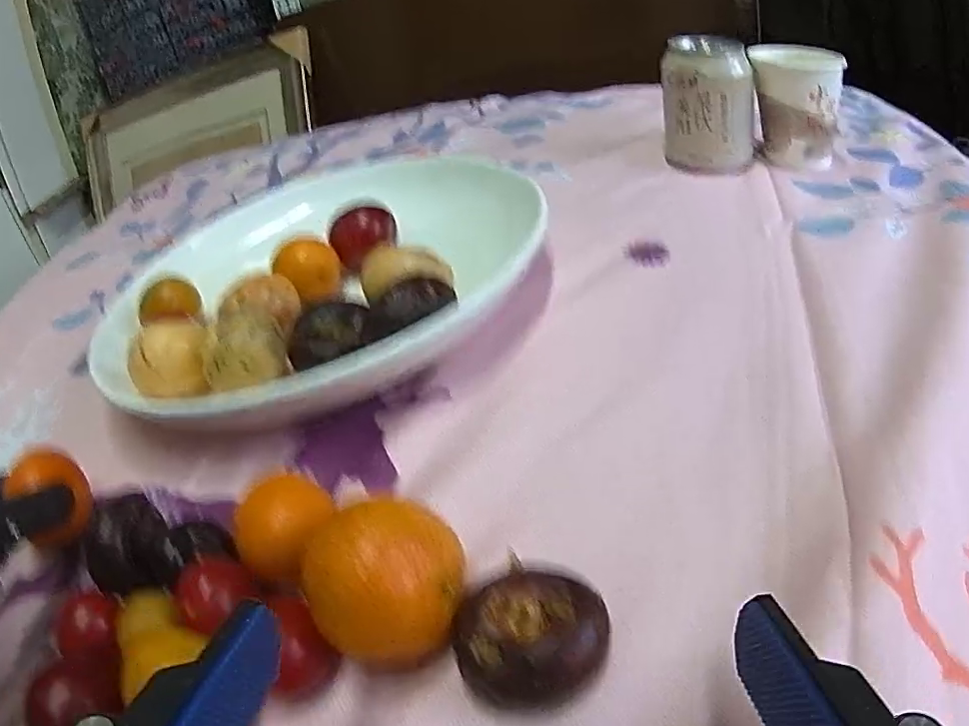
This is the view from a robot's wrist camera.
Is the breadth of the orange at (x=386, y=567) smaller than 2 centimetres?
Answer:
No
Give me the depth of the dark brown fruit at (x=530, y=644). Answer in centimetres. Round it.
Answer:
15 centimetres
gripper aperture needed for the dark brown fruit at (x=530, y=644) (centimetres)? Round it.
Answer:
4 centimetres
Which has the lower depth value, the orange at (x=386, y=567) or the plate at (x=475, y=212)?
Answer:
The orange
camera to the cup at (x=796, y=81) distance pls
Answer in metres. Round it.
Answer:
0.33 metres
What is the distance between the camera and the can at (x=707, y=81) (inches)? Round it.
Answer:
13 inches
